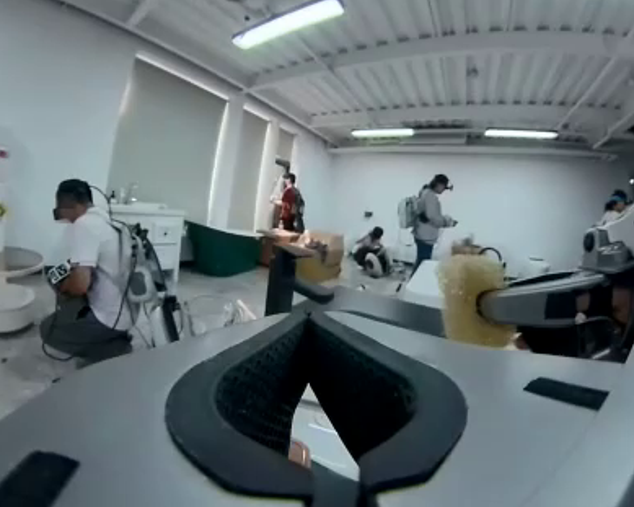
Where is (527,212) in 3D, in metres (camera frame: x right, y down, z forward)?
(3.853, -0.530, 3.783)

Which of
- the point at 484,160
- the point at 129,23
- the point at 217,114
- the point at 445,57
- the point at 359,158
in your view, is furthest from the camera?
the point at 359,158

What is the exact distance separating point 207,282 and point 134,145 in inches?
70.76

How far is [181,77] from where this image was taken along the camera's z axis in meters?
2.393

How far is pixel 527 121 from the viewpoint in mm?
2912

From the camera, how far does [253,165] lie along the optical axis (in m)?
3.875

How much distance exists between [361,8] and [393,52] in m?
0.618

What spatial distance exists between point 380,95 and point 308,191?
2.388m

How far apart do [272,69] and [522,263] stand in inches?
210.39

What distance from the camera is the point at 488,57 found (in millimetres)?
1877

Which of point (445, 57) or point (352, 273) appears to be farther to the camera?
point (352, 273)

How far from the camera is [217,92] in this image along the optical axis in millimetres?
2895

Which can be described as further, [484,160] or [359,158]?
[359,158]

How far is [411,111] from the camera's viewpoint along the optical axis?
3.459 metres

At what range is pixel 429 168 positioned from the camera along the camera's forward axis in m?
4.429

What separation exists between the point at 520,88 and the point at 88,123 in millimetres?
5186

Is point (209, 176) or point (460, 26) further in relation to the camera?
point (209, 176)

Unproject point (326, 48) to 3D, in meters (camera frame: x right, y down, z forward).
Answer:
(0.142, -2.299, 2.180)

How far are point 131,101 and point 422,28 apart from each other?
3253 millimetres

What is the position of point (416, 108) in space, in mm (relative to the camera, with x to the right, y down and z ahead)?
(1667, -2271, 3407)

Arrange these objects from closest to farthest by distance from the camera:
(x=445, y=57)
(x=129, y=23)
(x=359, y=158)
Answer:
(x=129, y=23) < (x=445, y=57) < (x=359, y=158)

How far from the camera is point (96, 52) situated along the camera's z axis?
4.669ft

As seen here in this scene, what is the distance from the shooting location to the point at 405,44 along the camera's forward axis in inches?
74.67
